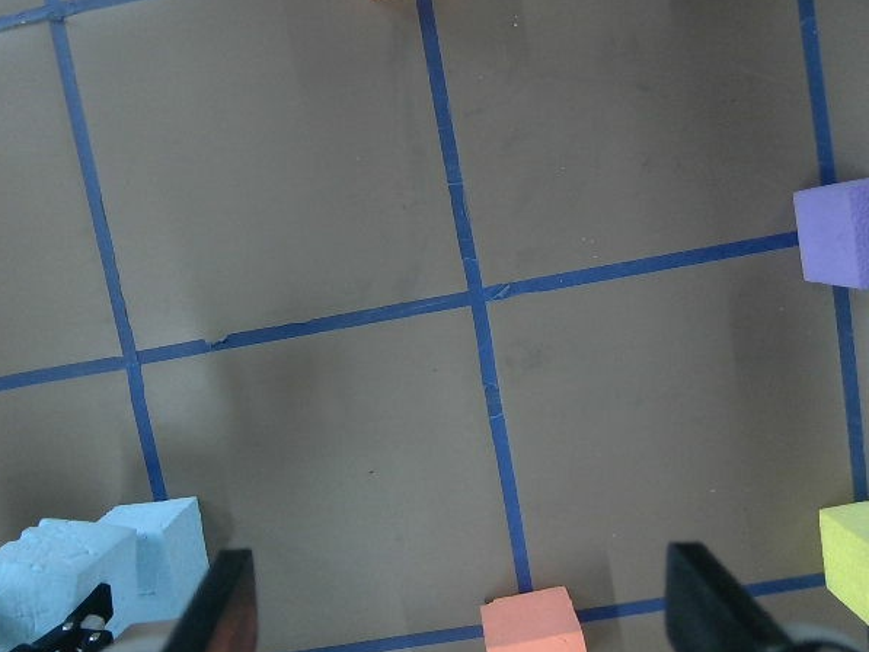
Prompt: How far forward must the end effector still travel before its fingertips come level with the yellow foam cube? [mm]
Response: 268

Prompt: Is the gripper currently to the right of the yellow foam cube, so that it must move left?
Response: no

